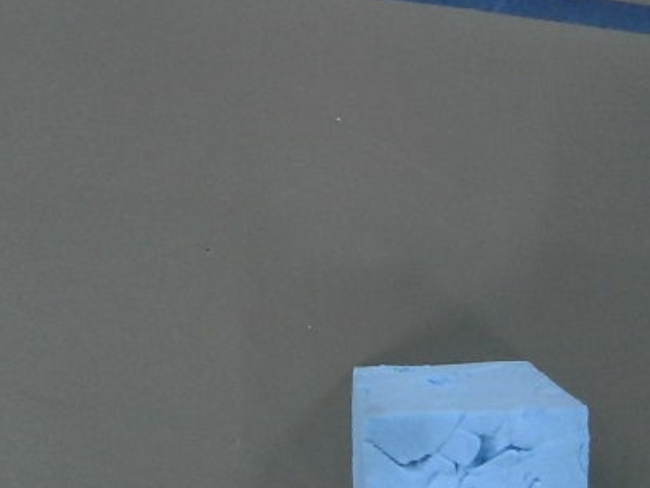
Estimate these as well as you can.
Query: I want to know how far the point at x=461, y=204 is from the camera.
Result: approximately 25.6 centimetres
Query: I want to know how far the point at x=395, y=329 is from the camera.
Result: approximately 25.8 centimetres
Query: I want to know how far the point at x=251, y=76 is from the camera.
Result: approximately 25.5 centimetres
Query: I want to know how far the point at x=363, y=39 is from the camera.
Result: approximately 25.5 centimetres
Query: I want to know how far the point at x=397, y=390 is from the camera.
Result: approximately 22.3 centimetres
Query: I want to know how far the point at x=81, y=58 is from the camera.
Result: approximately 25.4 centimetres
